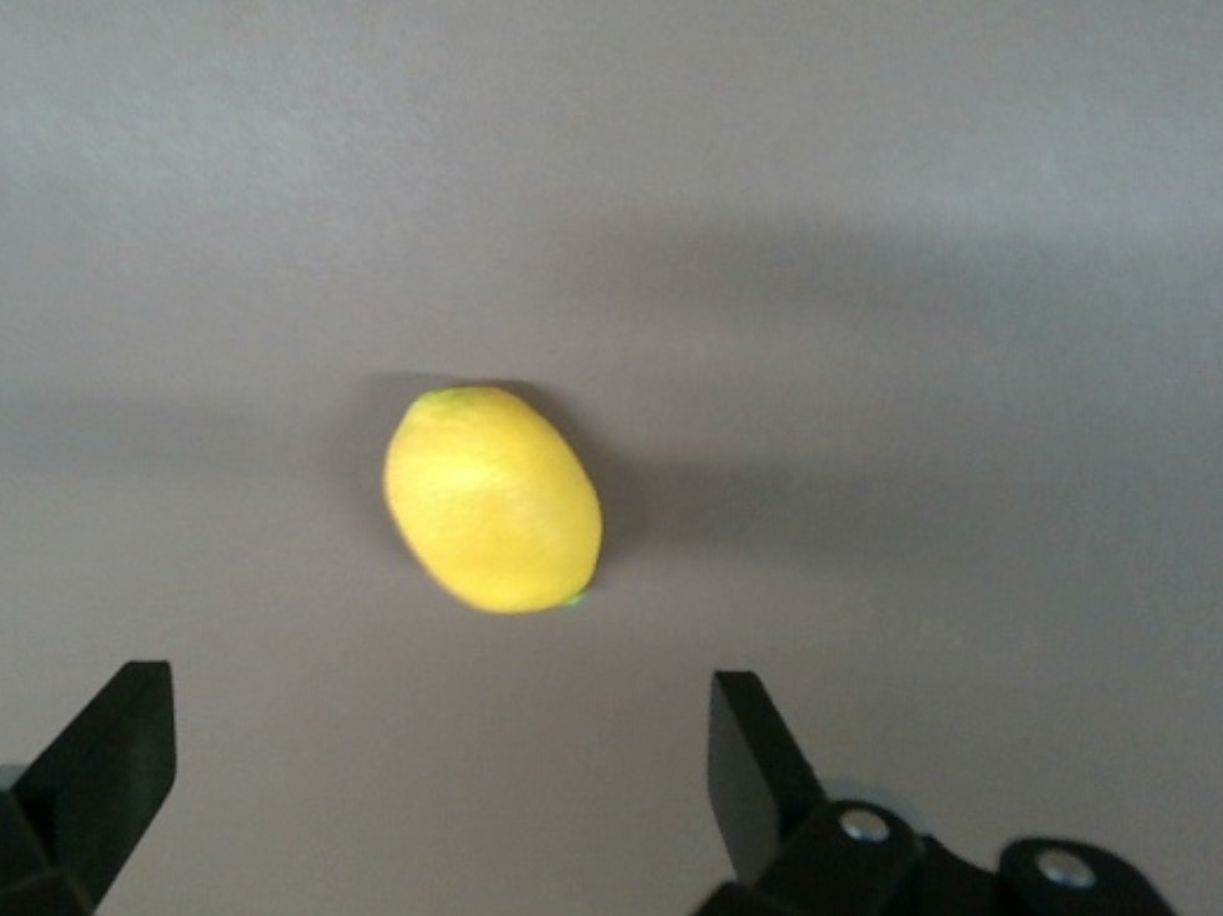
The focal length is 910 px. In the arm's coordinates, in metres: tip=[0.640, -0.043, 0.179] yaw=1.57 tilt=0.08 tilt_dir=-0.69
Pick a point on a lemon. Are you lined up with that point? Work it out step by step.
Lemon: at (494, 499)
Where the gripper would land: (488, 501)
Offset right in the picture ≈ 0.002 m
Offset up in the picture ≈ 0.001 m
Picture right, in the arm's axes = (cos(yaw), sin(yaw)) = (cos(1.57), sin(1.57)) = (0.001, 1.000)
Picture up, in the arm's axes = (-sin(yaw), cos(yaw)) = (-1.000, 0.001)
Move = offset right × picture right + offset up × picture up = 0.002 × (0.001, 1.000) + 0.001 × (-1.000, 0.001) = (-0.001, 0.002) m
Target = tip + move = (0.640, -0.043) + (-0.001, 0.002) = (0.639, -0.041) m
Length of the move = √((-0.001)² + 0.002²) = 0.002 m
Lined up (within 0.02 m)? 0.002 < 0.02, so yes
